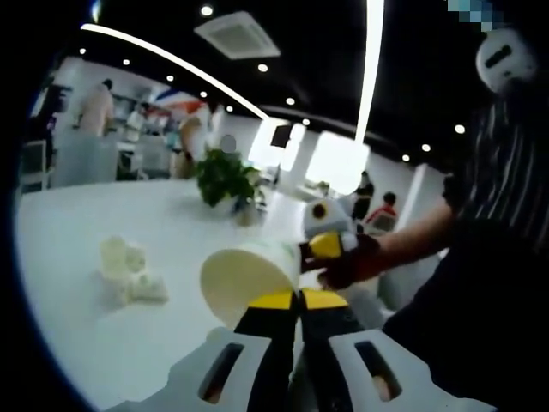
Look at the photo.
Input: Tell me the distance from the camera to the spot at pixel <371, 173>.
Output: Roughly 475cm.
Input: So how far away from us is the spot at pixel <287, 96> in this picture?
Output: Estimated at 391cm.
Input: Out of the spot at pixel <293, 289> and the spot at pixel <353, 173>, which one is the farther away?
Output: The spot at pixel <353, 173> lies farther out.
Input: Camera distance of the spot at pixel <163, 118>?
Output: The camera is 347cm from the spot at pixel <163, 118>.
Input: Guess how far the spot at pixel <175, 114> is from the lens.
Output: Its depth is about 376cm.
Input: How far away does the spot at pixel <440, 189> sit from the point where this was shot?
Output: 366cm or so.
Input: Give me the direct distance from the spot at pixel <353, 173> to the spot at pixel <175, 114>.
Output: Approximately 535cm.
